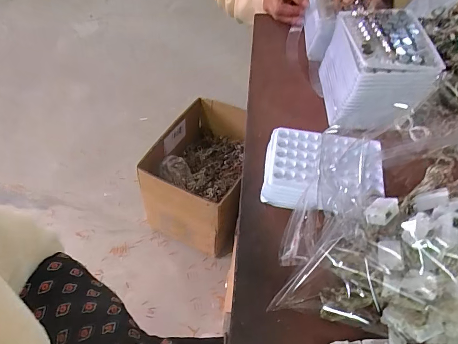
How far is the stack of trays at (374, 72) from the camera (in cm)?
45.5
